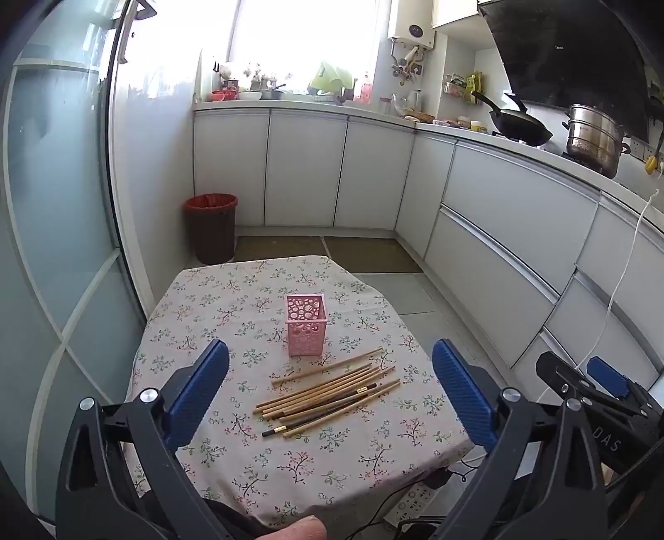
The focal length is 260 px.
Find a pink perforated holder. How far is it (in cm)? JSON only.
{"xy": [305, 324], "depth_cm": 43.8}
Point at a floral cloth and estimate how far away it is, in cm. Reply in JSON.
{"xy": [233, 299], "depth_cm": 59.0}
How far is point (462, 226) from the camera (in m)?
0.964
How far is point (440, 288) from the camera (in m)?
1.168
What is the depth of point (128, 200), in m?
0.392
